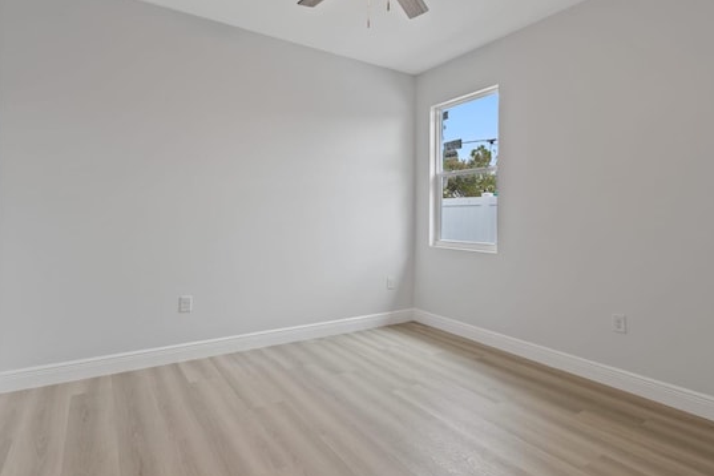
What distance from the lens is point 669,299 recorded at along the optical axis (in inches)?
97.5

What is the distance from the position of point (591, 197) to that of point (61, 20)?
12.6ft

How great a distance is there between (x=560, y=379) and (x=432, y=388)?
0.94m

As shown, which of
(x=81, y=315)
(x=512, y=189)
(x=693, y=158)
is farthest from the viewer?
(x=512, y=189)

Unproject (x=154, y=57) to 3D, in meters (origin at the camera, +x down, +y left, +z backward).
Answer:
(-1.35, 1.52, -2.95)

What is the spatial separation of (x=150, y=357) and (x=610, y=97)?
3764 mm

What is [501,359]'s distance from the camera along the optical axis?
3249mm

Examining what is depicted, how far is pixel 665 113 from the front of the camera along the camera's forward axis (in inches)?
96.7

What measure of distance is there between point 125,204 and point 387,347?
2373 mm

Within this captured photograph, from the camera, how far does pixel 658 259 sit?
8.27 feet

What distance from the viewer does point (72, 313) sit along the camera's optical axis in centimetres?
273

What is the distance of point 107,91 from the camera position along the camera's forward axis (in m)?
2.79

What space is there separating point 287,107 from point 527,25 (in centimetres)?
211

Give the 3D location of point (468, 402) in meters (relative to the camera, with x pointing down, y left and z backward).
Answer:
(1.01, -0.69, -2.50)

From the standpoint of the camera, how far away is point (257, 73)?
3395 mm

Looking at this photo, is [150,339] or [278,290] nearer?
[150,339]

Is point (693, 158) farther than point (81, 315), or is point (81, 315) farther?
point (81, 315)

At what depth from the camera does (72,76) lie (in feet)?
8.79

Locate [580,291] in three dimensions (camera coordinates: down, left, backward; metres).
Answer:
(0.39, -1.62, -2.93)

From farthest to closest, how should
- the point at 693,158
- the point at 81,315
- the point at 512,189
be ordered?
the point at 512,189, the point at 81,315, the point at 693,158

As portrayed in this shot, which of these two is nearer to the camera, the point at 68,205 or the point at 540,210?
the point at 68,205

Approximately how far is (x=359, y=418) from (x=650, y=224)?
7.12ft

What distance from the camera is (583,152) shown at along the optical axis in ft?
9.45
